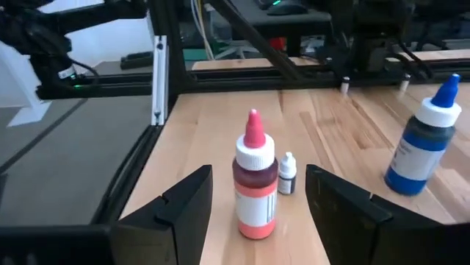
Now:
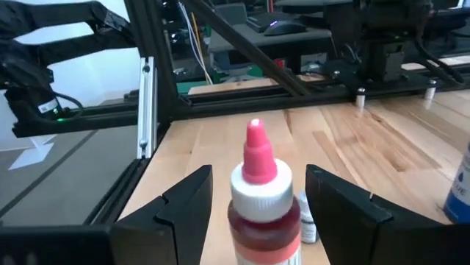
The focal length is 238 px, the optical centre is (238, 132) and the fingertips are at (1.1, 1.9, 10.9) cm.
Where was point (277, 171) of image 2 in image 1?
[265, 143]
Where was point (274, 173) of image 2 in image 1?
[263, 144]
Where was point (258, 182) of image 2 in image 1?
[254, 147]
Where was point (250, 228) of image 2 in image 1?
[245, 173]
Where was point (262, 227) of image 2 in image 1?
[253, 173]
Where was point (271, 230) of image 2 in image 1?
[258, 176]
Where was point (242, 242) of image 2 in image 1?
[239, 181]
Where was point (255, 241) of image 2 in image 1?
[247, 181]
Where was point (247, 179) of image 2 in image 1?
[246, 145]
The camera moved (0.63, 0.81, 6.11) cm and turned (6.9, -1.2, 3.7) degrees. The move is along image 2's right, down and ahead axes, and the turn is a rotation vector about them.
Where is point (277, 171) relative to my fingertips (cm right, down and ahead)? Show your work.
In image 1: (265, 143)
Lens distortion: small
With the camera's turn undone = (265, 143) rotated by (-6.9, 1.2, -3.7) degrees = (272, 170)
Disparity in x = 272 − 277 = -5 px, too small to triangulate
Estimated depth ≈ 9.9 cm
Right of the camera = (x − centre x) × depth ÷ focal length = (277 − 238) × 9.9 ÷ 238 = 1.6 cm
Down from the camera = (y − centre y) × depth ÷ focal length = (171 − 132) × 9.9 ÷ 238 = 1.6 cm
From the fingertips = (right, down, depth) − fingertips = (1.6, 1.6, 9.9) − (1.1, 1.9, 10.9) = (0.5, -0.3, -1.0) cm
If I closed now, would that point be between the fingertips? yes
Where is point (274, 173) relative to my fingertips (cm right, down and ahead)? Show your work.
In image 1: (263, 144)
Lens distortion: small
With the camera's turn undone = (263, 144) rotated by (-6.9, 1.2, -3.7) degrees = (270, 171)
Disparity in x = 270 − 274 = -4 px, too small to triangulate
Estimated depth ≈ 9.7 cm
Right of the camera = (x − centre x) × depth ÷ focal length = (274 − 238) × 9.7 ÷ 238 = 1.5 cm
Down from the camera = (y − centre y) × depth ÷ focal length = (173 − 132) × 9.7 ÷ 238 = 1.7 cm
From the fingertips = (right, down, depth) − fingertips = (1.5, 1.7, 9.7) − (1.1, 1.9, 10.9) = (0.4, -0.2, -1.2) cm
If I closed now, would that point be between the fingertips? yes
